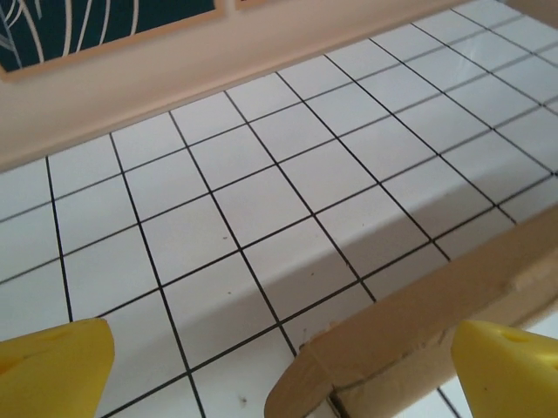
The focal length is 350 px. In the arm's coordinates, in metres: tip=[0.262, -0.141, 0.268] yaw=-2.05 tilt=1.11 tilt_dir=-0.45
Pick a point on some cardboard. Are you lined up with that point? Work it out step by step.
Cardboard: at (384, 357)
Spot straight below the gripper: (291, 393)
Offset right in the image ~ 0.042 m
Offset up in the image ~ 0.010 m
Image right, in the arm's axes = (cos(yaw), sin(yaw)) = (cos(-2.05), sin(-2.05)) = (-0.461, -0.887)
Image up, in the arm's axes = (-sin(yaw), cos(yaw)) = (0.887, -0.461)
Move = offset right * image right + offset up * image up = 0.042 * (-0.461, -0.887) + 0.010 * (0.887, -0.461) = (-0.010, -0.042) m
New position = tip + move = (0.262, -0.141) + (-0.010, -0.042) = (0.252, -0.183) m
Distance to move = sqrt((-0.010)**2 + (-0.042)**2) = 0.043 m
Lined up (within 0.02 m)? 0.043 >= 0.02, so no
